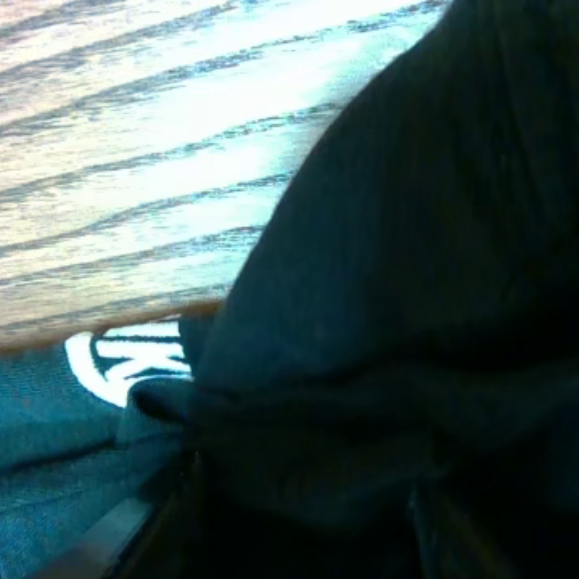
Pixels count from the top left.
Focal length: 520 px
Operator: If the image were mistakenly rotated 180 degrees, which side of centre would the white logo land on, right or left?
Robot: Right
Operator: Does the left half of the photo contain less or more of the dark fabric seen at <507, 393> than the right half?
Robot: Less
